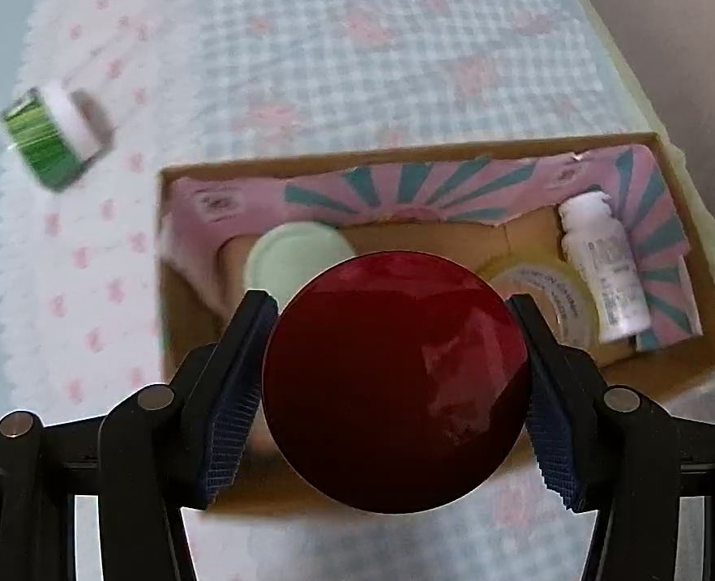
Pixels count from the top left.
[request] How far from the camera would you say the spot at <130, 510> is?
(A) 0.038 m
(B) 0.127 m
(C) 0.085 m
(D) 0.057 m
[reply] (D) 0.057 m
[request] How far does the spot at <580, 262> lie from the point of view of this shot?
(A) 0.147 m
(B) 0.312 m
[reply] (B) 0.312 m
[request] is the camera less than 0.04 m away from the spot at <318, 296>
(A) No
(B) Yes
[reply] (A) No
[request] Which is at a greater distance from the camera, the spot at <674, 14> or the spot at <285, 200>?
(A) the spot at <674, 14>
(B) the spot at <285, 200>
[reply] (A) the spot at <674, 14>
